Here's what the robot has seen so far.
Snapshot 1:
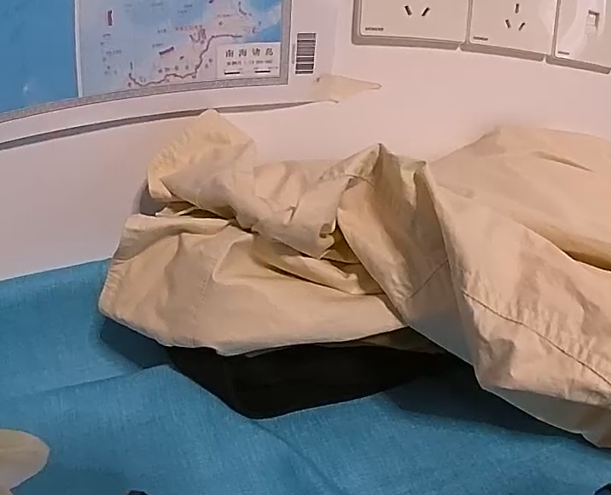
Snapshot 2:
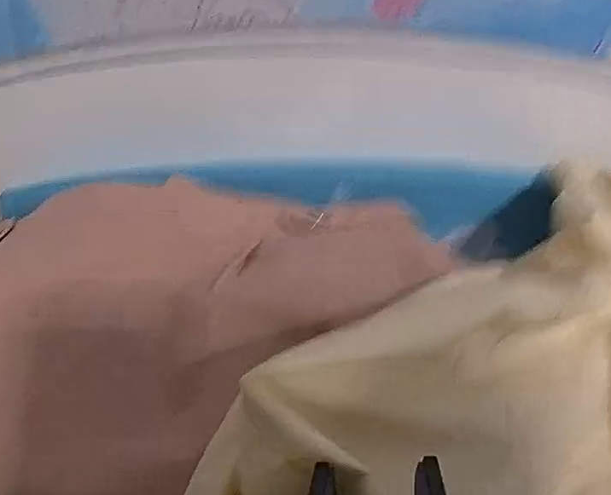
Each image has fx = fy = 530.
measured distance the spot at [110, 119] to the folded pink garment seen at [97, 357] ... 19 cm
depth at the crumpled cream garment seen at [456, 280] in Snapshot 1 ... 22 cm
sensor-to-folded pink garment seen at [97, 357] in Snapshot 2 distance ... 27 cm
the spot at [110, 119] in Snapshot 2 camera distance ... 37 cm
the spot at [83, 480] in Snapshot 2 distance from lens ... 22 cm
